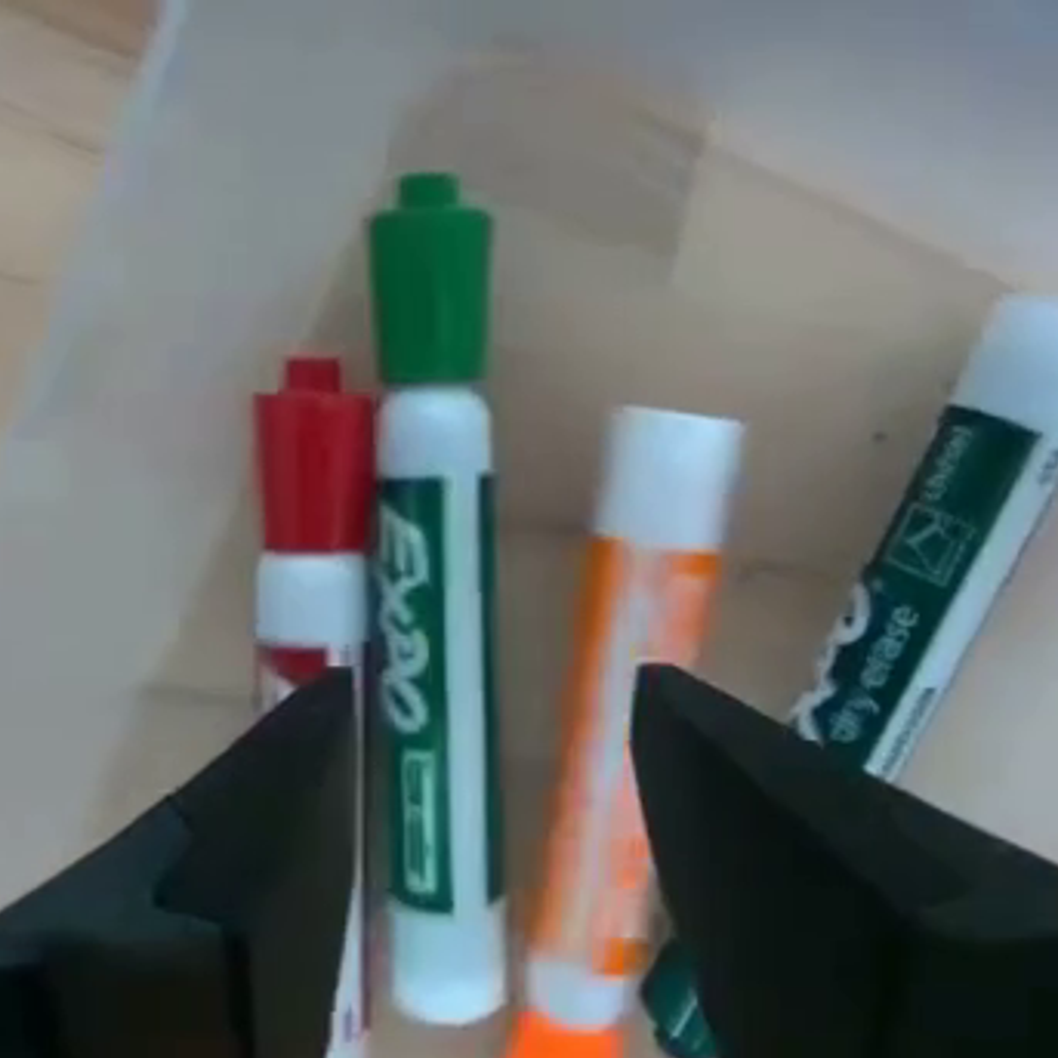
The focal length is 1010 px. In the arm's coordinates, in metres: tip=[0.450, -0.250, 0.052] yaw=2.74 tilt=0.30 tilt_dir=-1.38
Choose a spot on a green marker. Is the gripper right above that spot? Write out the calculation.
Green marker: pixel (1053, 359)
Where the gripper would land: (544, 631)
Offset right in the image ~ 0.068 m
Offset up in the image ~ 0.041 m
Image right, in the arm's axes = (cos(yaw), sin(yaw)) = (cos(2.74), sin(2.74)) = (-0.920, 0.391)
Image up, in the arm's axes = (-sin(yaw), cos(yaw)) = (-0.391, -0.920)
Move = offset right * image right + offset up * image up = 0.068 * (-0.920, 0.391) + 0.041 * (-0.391, -0.920) = (-0.079, -0.011) m
Goal = tip + move = (0.450, -0.250) + (-0.079, -0.011) = (0.371, -0.261) m
Length of the move = sqrt((-0.079)**2 + (-0.011)**2) = 0.080 m
Lined up (within 0.02 m)? 0.080 >= 0.02, so no
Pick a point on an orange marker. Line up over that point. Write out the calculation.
Orange marker: pixel (677, 448)
Where the gripper would land: (544, 631)
Offset right in the image ~ 0.018 m
Offset up in the image ~ 0.029 m
Image right, in the arm's axes = (cos(yaw), sin(yaw)) = (cos(2.74), sin(2.74)) = (-0.920, 0.391)
Image up, in the arm's axes = (-sin(yaw), cos(yaw)) = (-0.391, -0.920)
Move = offset right * image right + offset up * image up = 0.018 * (-0.920, 0.391) + 0.029 * (-0.391, -0.920) = (-0.028, -0.020) m
Goal = tip + move = (0.450, -0.250) + (-0.028, -0.020) = (0.422, -0.270) m
Length of the move = sqrt((-0.028)**2 + (-0.020)**2) = 0.034 m
Lined up before moving (within 0.02 m)? 0.034 >= 0.02, so no
